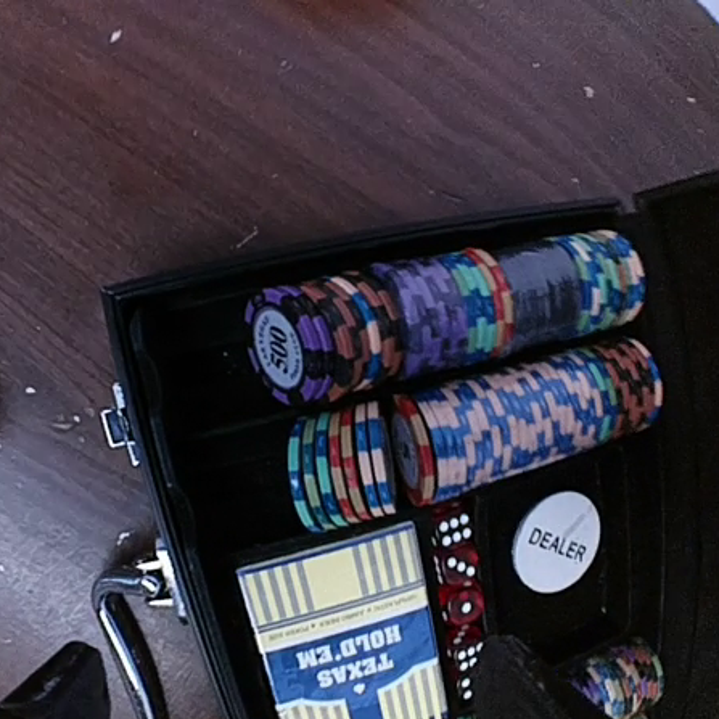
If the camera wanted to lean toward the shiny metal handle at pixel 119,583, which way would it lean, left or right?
Left.

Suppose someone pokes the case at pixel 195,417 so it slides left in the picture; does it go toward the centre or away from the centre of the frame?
Away from the centre.

